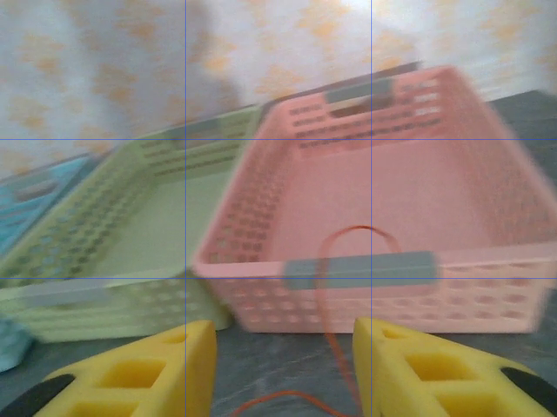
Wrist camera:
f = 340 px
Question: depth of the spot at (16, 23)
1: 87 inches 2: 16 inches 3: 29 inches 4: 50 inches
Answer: 2

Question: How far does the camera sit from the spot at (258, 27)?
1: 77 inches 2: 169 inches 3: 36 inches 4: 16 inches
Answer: 4

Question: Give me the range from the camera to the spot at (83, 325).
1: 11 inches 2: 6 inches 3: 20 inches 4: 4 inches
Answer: 1

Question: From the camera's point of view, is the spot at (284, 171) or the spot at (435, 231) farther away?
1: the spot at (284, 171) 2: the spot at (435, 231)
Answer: 1

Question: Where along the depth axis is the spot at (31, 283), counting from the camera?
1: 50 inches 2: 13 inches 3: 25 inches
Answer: 2

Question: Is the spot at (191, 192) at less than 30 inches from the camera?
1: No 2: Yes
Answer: 2

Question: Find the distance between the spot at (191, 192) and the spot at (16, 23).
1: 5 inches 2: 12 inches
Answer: 2

